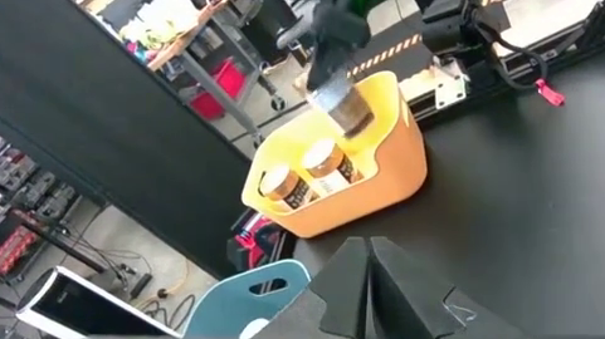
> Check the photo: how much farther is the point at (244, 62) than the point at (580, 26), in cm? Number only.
325
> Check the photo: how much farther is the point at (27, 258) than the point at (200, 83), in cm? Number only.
115
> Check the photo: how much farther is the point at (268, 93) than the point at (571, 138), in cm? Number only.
344
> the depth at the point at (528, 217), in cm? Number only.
43
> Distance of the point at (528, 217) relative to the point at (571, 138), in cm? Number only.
12
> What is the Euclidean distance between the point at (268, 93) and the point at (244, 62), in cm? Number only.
35
